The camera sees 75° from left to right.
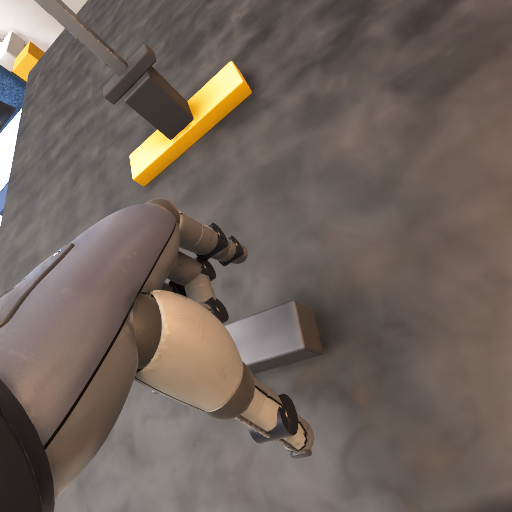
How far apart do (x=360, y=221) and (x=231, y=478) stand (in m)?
0.18

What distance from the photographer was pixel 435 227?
0.19 metres

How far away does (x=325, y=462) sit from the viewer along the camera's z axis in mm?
181

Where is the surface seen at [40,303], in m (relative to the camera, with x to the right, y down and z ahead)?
(-0.051, 0.011, 0.079)

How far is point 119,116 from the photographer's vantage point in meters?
0.50

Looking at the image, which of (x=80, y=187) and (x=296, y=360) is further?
(x=80, y=187)

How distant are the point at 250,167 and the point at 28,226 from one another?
439mm

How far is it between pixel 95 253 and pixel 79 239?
0.02 metres

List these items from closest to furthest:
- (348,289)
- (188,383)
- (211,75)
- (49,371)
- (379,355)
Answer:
(49,371) → (188,383) → (379,355) → (348,289) → (211,75)

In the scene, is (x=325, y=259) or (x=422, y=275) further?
(x=325, y=259)

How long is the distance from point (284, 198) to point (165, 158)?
0.17 meters

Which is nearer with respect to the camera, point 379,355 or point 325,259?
point 379,355

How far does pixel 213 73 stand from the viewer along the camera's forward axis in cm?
39.2

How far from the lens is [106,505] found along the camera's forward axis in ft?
0.83

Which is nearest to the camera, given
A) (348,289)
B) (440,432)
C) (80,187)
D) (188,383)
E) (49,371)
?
(49,371)

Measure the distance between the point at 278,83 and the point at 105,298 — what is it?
0.30 meters

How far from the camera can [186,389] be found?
0.10 metres

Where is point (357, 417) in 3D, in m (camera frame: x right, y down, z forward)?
(0.055, 0.088, 0.180)

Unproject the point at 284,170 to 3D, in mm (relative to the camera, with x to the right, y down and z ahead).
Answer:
(23, -71, 274)

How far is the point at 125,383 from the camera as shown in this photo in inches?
3.23

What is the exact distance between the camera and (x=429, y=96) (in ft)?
0.74

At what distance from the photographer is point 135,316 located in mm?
92

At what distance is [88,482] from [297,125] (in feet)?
1.12
